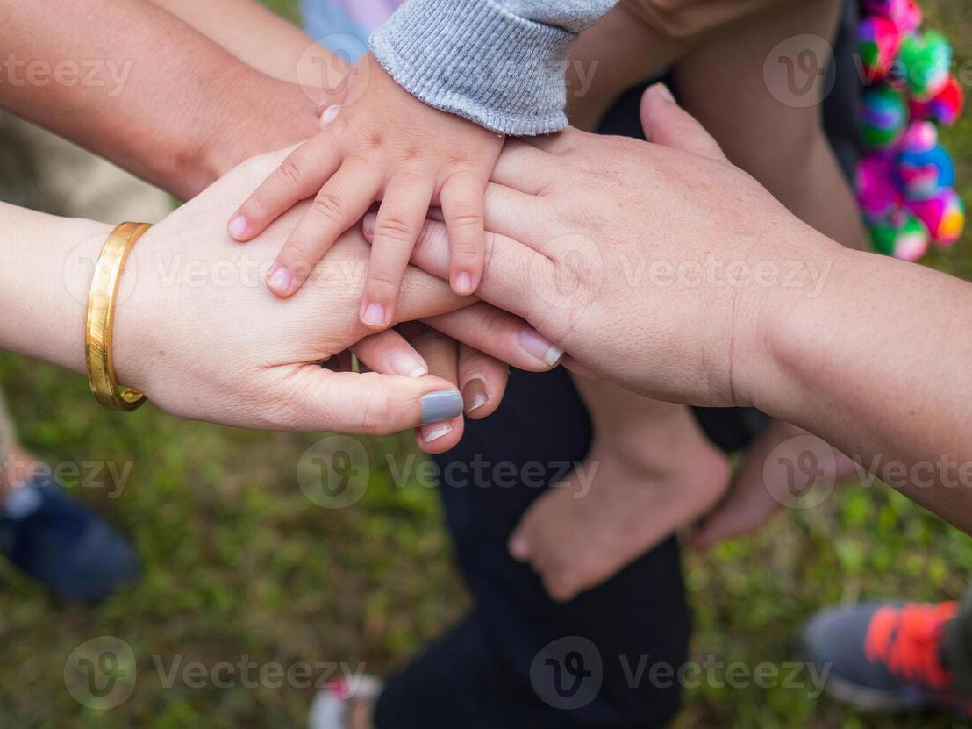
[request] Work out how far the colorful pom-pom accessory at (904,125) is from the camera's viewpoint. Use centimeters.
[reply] approximately 76.3 cm
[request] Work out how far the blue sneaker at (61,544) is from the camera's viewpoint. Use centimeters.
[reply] approximately 96.1 cm
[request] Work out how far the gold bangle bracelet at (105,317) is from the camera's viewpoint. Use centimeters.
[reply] approximately 55.0 cm
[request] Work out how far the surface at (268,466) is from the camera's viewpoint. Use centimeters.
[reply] approximately 103.5 cm
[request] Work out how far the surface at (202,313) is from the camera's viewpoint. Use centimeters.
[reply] approximately 55.9 cm
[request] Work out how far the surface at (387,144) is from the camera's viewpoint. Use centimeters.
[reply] approximately 58.0 cm
